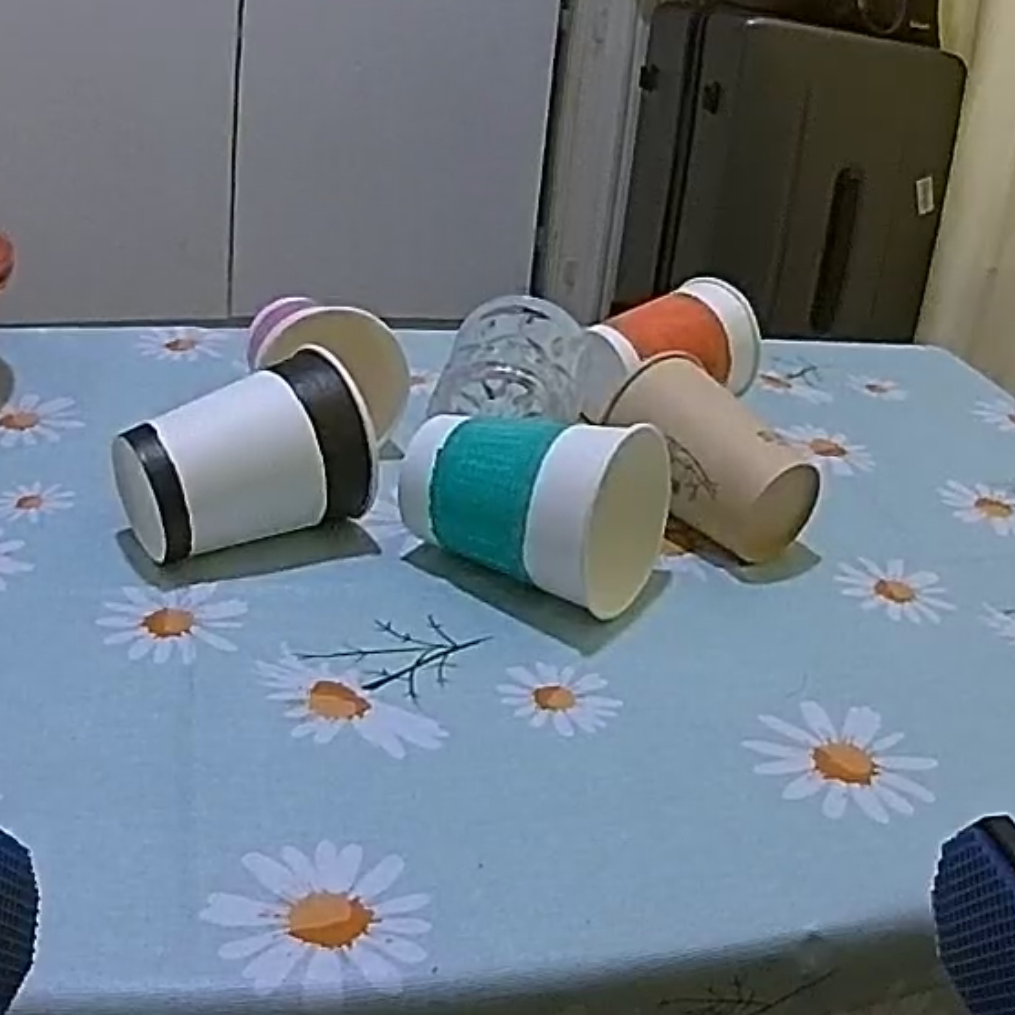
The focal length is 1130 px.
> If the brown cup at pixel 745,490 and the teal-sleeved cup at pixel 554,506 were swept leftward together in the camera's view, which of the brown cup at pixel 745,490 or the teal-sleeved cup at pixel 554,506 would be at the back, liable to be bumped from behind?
The brown cup
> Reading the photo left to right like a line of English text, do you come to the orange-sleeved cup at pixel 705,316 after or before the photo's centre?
After
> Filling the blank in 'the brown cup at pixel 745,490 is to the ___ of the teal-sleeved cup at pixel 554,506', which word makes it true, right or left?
Right
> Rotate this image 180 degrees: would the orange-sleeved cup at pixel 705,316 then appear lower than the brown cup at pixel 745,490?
Yes
